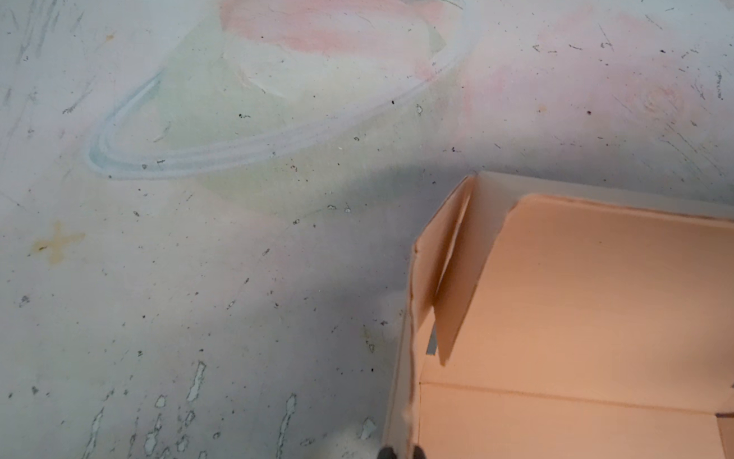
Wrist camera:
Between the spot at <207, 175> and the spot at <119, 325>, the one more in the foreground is the spot at <119, 325>.
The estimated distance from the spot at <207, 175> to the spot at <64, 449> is 13.4 centimetres.
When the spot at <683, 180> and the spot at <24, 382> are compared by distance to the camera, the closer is the spot at <24, 382>.
